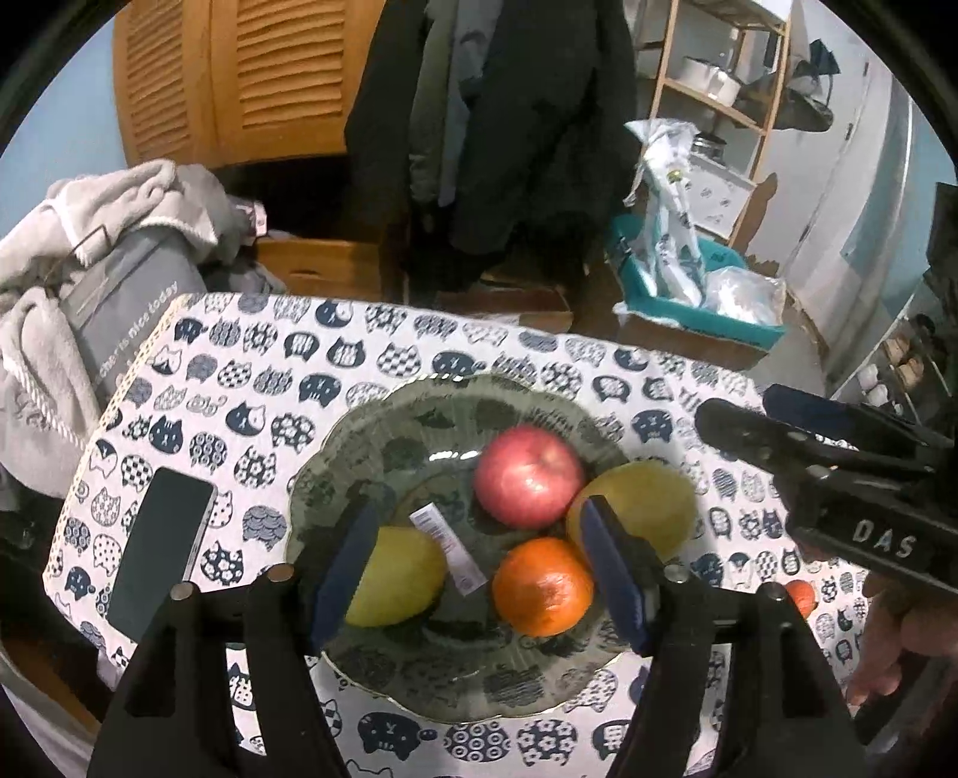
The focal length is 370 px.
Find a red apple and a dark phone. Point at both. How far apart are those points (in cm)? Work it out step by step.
Red apple: at (527, 479), depth ≈ 22.4 cm
Dark phone: at (174, 517), depth ≈ 21.7 cm
Offset in the image plane ≈ 28.6 cm
Depth offset = 22.4 - 21.7 = 0.7 cm
Distance = sqrt(offset in the image plane^2 + depth offset^2) = sqrt(28.6^2 + 0.7^2) = 28.6 cm
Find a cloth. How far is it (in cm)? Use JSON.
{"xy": [640, 395], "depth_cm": 33.0}
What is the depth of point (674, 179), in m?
0.425
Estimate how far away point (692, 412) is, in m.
0.333
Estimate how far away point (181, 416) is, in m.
0.265
